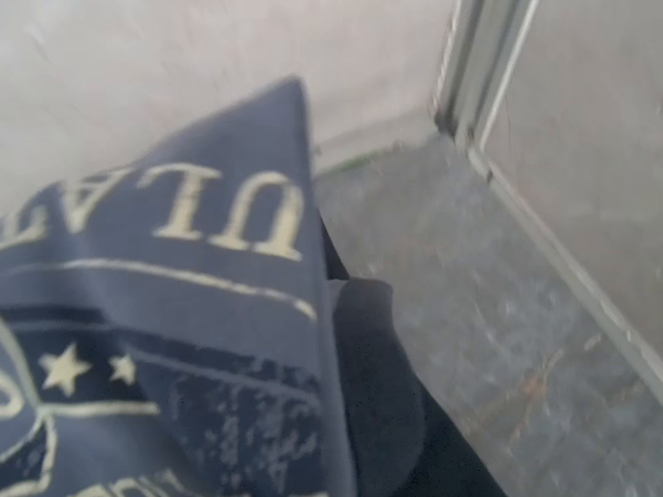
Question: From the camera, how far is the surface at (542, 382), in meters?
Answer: ~0.228 m.

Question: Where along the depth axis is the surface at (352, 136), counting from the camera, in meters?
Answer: ~0.343 m.

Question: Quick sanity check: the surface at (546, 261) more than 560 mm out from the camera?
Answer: Nope.

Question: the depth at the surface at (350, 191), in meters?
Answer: ~0.295 m.

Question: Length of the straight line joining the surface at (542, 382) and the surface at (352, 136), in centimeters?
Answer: ~20.4 cm.

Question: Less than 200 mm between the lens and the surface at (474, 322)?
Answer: Nope.

